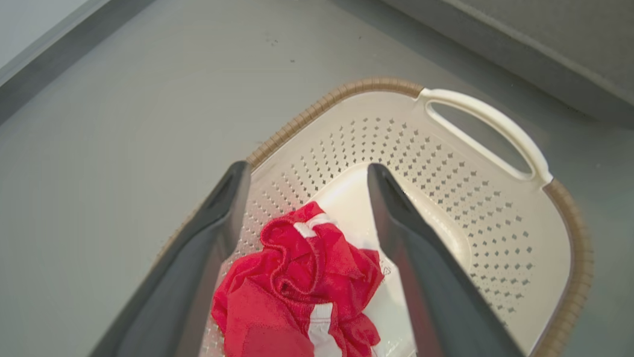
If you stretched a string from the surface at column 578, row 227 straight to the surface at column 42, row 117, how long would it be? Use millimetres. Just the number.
701
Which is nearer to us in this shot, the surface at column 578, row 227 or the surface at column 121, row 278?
surface at column 578, row 227
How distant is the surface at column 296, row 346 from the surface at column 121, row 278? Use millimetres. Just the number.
265
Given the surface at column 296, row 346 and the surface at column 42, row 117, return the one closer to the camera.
surface at column 296, row 346
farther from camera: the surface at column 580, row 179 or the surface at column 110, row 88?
surface at column 110, row 88
